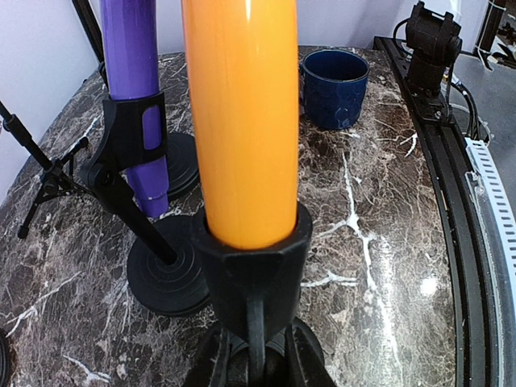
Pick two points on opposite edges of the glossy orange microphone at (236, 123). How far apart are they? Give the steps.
Physical size ≈ 2.9 cm
Edges: (194, 126), (297, 120)
Apparent size = √((297 - 194)² + (126 - 120)²) = 103 px
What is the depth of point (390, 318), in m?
0.22
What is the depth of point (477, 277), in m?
0.22
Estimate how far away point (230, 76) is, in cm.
6.5
